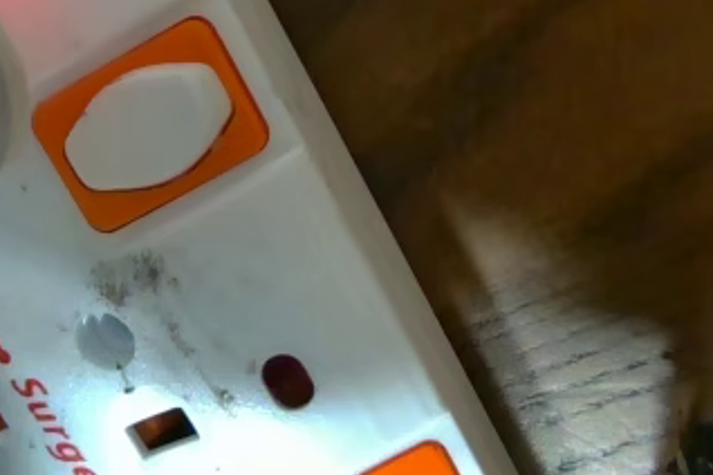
Input: If the robot collected items in top-down order as shown in the photo, which of the orange-framed switch or the strip would be collected earlier? Return JSON.
Output: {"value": "the orange-framed switch"}
Input: Is the orange-framed switch closer to the left or right edge of the photo? Return JSON.
Output: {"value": "left"}
Input: Would a person facing the camera need to reach to their left to get the orange-framed switch? Return JSON.
Output: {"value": "no"}
Input: Which way does the strip travel if it's shoved outward, away from the photo's middle, right or left? Return JSON.
Output: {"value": "left"}
Input: Where, left or right, would the strip be in a top-bottom flipped copy of the picture? Return JSON.
Output: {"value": "left"}
